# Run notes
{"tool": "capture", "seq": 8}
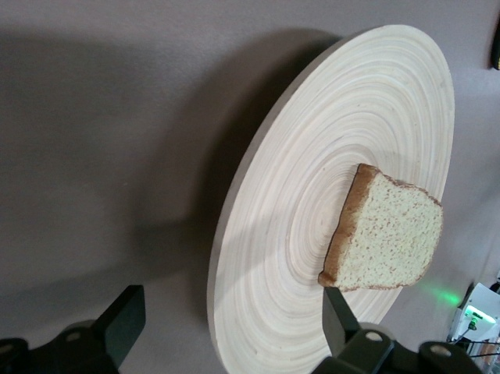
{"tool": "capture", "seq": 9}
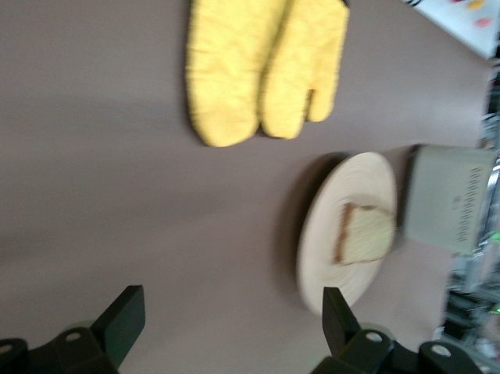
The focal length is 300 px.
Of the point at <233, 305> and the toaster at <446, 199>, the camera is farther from the toaster at <446, 199>.
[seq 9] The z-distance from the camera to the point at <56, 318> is 0.272 m.
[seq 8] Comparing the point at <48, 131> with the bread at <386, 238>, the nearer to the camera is the point at <48, 131>.
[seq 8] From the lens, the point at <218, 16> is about 0.160 m away.
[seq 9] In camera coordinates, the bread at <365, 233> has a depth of 0.593 m.
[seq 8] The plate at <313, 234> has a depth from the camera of 0.260 m.
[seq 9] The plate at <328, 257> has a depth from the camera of 0.540 m.
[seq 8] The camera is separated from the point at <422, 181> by 0.328 m.
